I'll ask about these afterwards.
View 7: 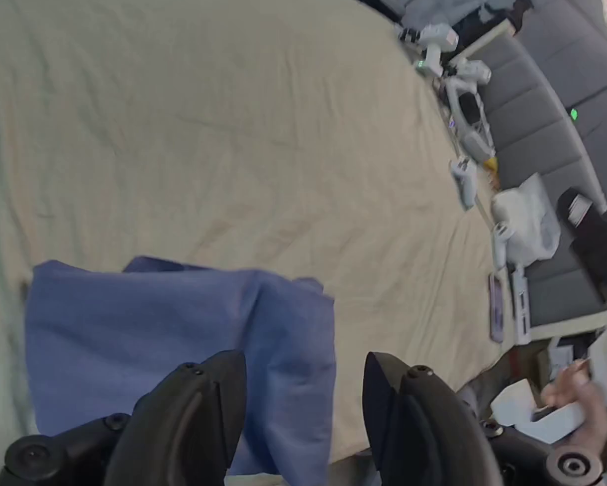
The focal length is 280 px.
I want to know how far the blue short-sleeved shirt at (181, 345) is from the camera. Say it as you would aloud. Eight inches
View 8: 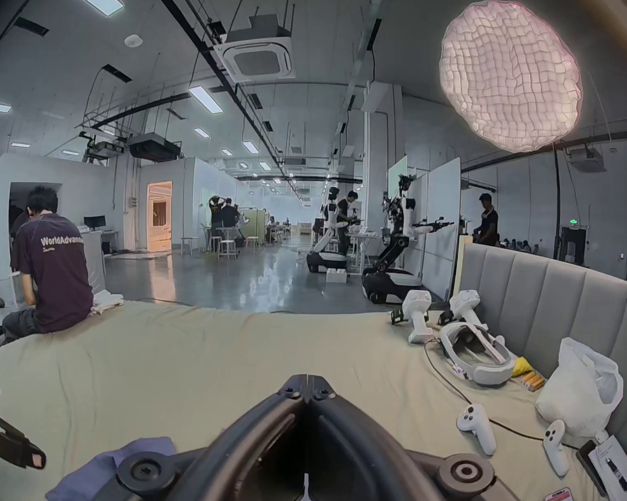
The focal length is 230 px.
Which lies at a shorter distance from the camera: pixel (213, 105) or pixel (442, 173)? Pixel (442, 173)
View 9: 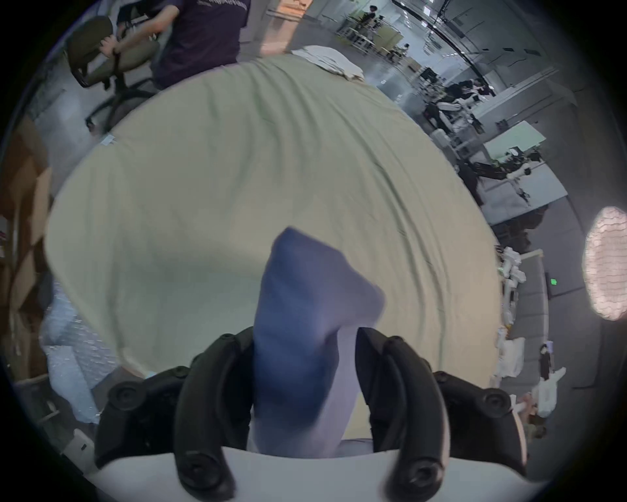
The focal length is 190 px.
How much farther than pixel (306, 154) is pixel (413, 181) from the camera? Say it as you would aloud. Six inches
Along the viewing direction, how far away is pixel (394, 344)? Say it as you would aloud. Three inches
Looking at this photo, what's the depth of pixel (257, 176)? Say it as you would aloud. Eleven inches
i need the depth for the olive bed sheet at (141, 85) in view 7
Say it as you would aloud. Ten inches
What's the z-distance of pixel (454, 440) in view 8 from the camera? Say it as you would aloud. Twelve inches
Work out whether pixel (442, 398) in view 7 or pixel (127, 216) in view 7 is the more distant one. Pixel (127, 216) in view 7
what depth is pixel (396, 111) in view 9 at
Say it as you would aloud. Twenty-six inches
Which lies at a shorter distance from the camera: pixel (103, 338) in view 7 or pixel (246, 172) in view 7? Pixel (103, 338) in view 7
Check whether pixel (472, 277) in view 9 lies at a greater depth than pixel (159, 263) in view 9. Yes
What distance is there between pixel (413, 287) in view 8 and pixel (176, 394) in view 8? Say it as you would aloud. One hundred inches
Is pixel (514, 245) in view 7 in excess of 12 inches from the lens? Yes
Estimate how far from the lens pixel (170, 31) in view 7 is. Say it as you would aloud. Eleven inches
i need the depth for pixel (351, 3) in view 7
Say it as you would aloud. Twenty-seven inches
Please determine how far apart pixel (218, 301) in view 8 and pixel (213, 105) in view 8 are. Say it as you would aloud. One hundred fifty-six inches
